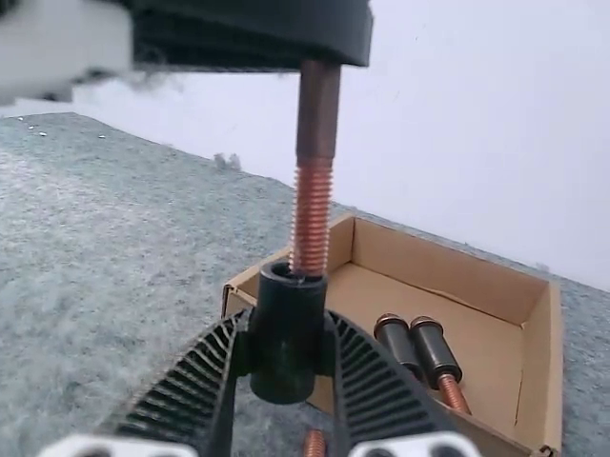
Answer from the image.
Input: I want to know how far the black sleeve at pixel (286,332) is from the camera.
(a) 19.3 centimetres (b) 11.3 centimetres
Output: b
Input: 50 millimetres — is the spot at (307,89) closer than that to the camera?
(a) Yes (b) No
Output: b
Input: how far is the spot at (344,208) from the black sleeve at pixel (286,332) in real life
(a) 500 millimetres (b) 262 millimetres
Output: a
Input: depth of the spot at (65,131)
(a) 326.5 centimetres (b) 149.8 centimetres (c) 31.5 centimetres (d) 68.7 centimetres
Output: d
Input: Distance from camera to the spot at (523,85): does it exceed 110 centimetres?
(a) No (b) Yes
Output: a
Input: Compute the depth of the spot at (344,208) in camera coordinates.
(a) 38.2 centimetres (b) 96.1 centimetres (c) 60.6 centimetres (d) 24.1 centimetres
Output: c
